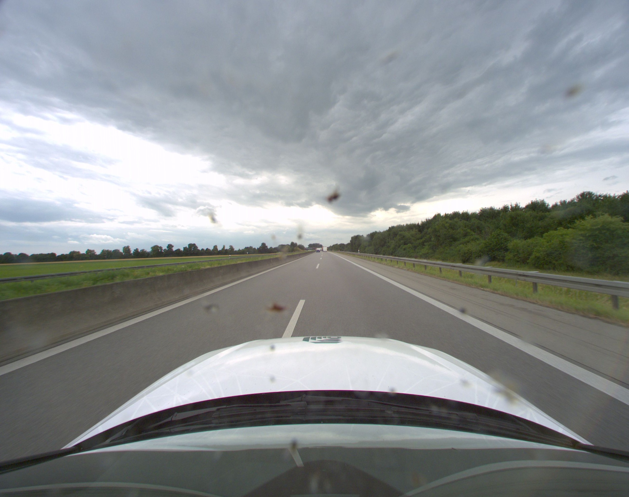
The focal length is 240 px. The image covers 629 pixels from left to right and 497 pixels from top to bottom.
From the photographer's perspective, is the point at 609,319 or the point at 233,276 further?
the point at 233,276

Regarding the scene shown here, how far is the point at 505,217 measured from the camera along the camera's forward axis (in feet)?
211

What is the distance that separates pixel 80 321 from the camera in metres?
4.51

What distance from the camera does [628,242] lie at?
20898 millimetres

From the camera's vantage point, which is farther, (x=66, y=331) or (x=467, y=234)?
(x=467, y=234)

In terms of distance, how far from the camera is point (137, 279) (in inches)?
244

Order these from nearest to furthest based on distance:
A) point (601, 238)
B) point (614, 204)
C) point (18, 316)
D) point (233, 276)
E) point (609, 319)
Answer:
1. point (18, 316)
2. point (609, 319)
3. point (233, 276)
4. point (601, 238)
5. point (614, 204)

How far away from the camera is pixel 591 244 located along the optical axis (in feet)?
75.4

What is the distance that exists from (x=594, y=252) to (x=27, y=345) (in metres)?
36.8

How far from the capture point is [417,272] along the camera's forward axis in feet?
46.5

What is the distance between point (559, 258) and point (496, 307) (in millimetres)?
30846

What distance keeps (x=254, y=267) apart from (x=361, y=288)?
9.38m

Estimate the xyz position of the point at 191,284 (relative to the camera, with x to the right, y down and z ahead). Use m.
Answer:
(-4.59, 1.34, 8.47)

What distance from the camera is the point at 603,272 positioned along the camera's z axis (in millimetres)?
22073

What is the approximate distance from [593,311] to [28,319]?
1073 centimetres

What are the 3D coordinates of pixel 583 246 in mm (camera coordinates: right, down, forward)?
(26778, -40, 23823)

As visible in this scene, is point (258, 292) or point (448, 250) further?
point (448, 250)

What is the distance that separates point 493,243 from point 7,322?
46.1 meters

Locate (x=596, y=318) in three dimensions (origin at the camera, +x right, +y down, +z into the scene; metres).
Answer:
(5.67, 1.44, 4.81)

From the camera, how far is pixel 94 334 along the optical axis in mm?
4396

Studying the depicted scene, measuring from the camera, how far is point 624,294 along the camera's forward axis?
4.83m

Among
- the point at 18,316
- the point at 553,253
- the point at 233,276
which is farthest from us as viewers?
the point at 553,253

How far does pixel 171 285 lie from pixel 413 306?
23.7 ft
